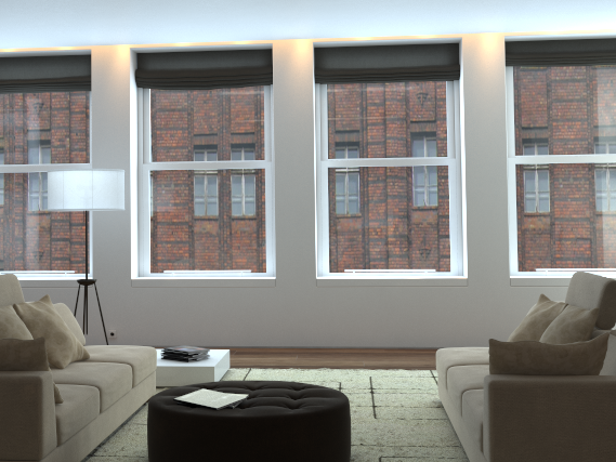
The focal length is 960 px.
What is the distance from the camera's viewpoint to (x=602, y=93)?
31.7 ft

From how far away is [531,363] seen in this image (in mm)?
4271

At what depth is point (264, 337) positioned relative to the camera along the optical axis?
947 centimetres

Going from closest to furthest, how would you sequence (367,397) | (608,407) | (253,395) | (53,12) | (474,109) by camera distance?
(608,407) → (253,395) → (367,397) → (53,12) → (474,109)

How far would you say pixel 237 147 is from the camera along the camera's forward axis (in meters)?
9.83

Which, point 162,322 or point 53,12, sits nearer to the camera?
point 53,12

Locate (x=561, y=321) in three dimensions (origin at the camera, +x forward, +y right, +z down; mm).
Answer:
(5127, 1307, 467)

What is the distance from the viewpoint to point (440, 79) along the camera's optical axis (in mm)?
9622

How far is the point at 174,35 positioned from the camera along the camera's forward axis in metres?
8.84

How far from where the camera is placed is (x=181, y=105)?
9.84 m

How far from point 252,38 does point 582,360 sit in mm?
5657

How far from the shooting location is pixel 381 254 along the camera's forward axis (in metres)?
9.74

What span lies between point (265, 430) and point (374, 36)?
5.44m

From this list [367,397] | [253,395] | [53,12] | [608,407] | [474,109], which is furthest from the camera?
[474,109]

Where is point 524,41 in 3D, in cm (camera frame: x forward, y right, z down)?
(959, 214, -188)

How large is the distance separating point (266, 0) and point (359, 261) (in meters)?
3.21

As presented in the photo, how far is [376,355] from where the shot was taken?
353 inches

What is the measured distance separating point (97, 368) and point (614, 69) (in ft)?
20.6

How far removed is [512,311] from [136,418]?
4462 mm

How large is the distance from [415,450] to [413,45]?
5.31 m

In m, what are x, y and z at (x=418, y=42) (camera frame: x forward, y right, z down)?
(9.55, 1.09, -1.87)

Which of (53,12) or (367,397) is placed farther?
(53,12)

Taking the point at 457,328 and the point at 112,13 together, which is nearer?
the point at 112,13
